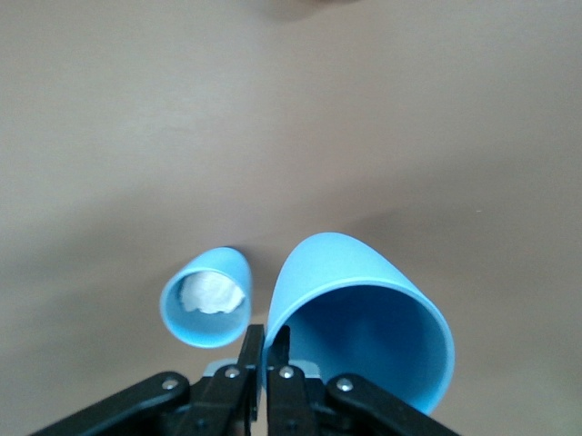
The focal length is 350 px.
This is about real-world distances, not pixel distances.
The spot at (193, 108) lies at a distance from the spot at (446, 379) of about 34.6 centimetres.
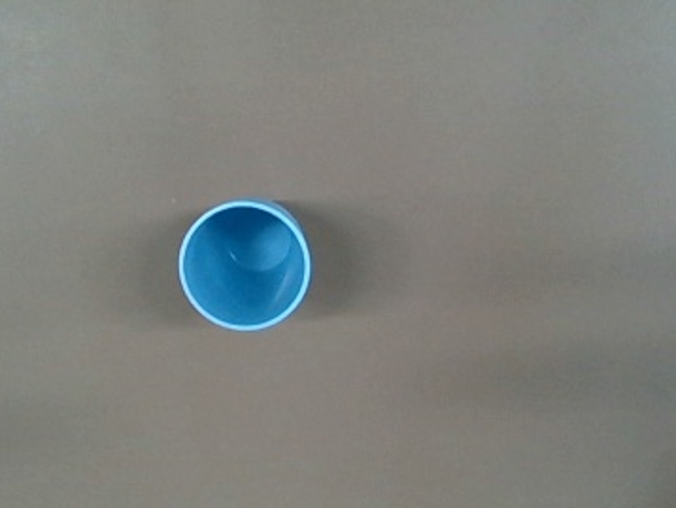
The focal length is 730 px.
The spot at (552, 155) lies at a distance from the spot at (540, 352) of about 14.7 centimetres.
